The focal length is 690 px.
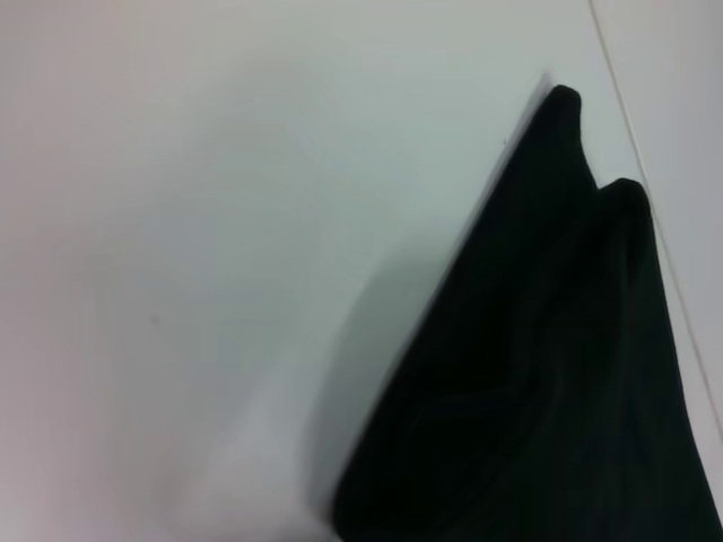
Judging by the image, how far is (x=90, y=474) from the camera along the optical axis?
13.1cm

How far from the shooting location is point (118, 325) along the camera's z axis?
0.444ft

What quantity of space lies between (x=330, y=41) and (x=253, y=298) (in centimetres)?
7.3

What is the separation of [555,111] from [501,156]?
42mm

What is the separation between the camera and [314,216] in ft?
0.58

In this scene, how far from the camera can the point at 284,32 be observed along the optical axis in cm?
17.0

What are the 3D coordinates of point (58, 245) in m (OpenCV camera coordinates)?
(-0.054, -0.005, 0.126)

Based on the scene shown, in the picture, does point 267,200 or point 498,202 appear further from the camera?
point 498,202

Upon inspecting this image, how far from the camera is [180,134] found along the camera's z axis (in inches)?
5.76

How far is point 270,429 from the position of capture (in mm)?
166

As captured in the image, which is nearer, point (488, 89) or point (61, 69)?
point (61, 69)

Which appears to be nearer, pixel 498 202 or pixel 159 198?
pixel 159 198

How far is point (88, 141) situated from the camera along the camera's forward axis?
0.13m

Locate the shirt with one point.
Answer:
(542,384)

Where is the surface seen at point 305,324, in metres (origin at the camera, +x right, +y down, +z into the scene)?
(-0.012, 0.013, 0.175)

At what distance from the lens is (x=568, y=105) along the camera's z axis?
282 mm

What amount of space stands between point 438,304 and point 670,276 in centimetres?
24.8

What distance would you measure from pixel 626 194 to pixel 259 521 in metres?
0.20
